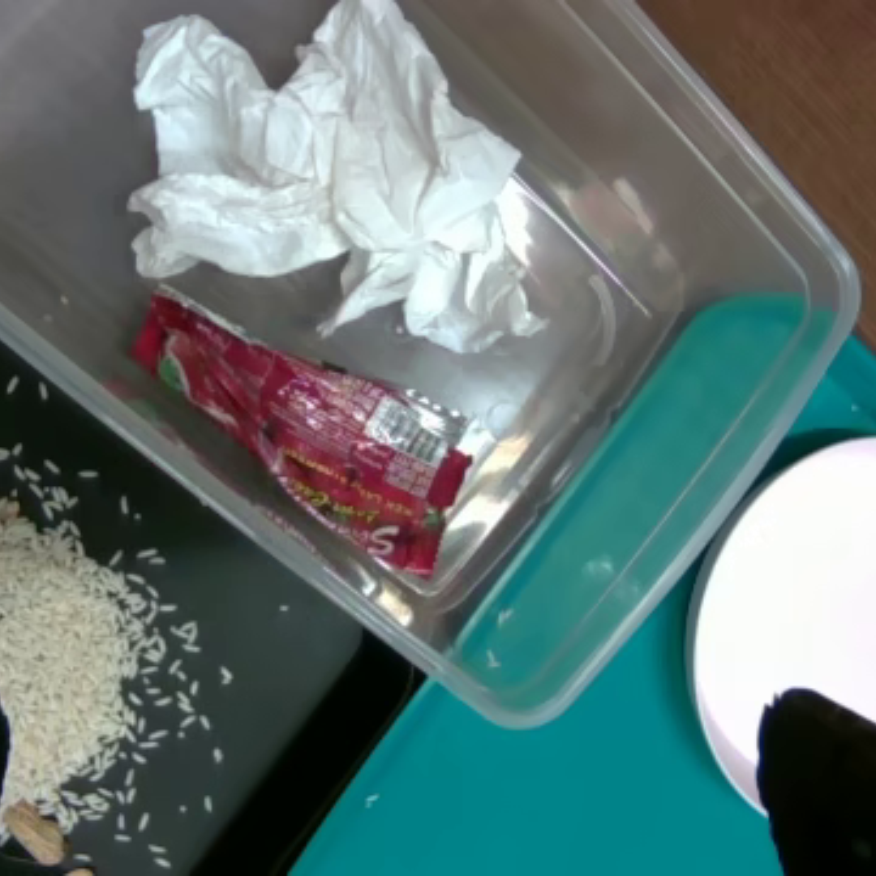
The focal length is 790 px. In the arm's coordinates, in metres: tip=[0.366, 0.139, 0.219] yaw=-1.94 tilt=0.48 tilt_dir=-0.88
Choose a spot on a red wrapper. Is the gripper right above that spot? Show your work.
Red wrapper: at (349, 439)
Going straight down, the gripper lands at: (270, 541)
Gap right in the image ~ 0.038 m
Gap up in the image ~ 0.024 m
Image right, in the arm's axes = (cos(yaw), sin(yaw)) = (cos(-1.94), sin(-1.94)) = (-0.361, -0.933)
Image up, in the arm's axes = (-sin(yaw), cos(yaw)) = (0.933, -0.361)
Move = gap right * image right + gap up * image up = 0.038 * (-0.361, -0.933) + 0.024 * (0.933, -0.361) = (0.009, -0.044) m
Target = tip + move = (0.366, 0.139) + (0.009, -0.044) = (0.375, 0.095) m
Length of the move = sqrt(0.009**2 + (-0.044)**2) = 0.045 m
Lined up (within 0.02 m)? 0.045 >= 0.02, so no
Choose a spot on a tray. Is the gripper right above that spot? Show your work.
Tray: at (592, 794)
Going straight down, the gripper lands at: (270, 541)
Gap right in the image ~ 0.154 m
Gap up in the image ~ -0.137 m
Image right, in the arm's axes = (cos(yaw), sin(yaw)) = (cos(-1.94), sin(-1.94)) = (-0.361, -0.933)
Image up, in the arm's axes = (-sin(yaw), cos(yaw)) = (0.933, -0.361)
Move = gap right * image right + gap up * image up = 0.154 * (-0.361, -0.933) + (-0.137) * (0.933, -0.361) = (-0.183, -0.094) m
Target = tip + move = (0.366, 0.139) + (-0.183, -0.094) = (0.183, 0.045) m
Length of the move = sqrt((-0.183)**2 + (-0.094)**2) = 0.206 m
Lined up (within 0.02 m)? 0.206 >= 0.02, so no
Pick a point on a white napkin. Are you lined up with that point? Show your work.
White napkin: at (322, 169)
Going straight down, the gripper lands at: (270, 541)
Gap right in the image ~ 0.021 m
Gap up in the image ~ 0.115 m
Image right, in the arm's axes = (cos(yaw), sin(yaw)) = (cos(-1.94), sin(-1.94)) = (-0.361, -0.933)
Image up, in the arm's axes = (-sin(yaw), cos(yaw)) = (0.933, -0.361)
Move = gap right * image right + gap up * image up = 0.021 * (-0.361, -0.933) + 0.115 * (0.933, -0.361) = (0.100, -0.061) m
Target = tip + move = (0.366, 0.139) + (0.100, -0.061) = (0.466, 0.078) m
Length of the move = sqrt(0.100**2 + (-0.061)**2) = 0.117 m
Lined up (within 0.02 m)? 0.117 >= 0.02, so no
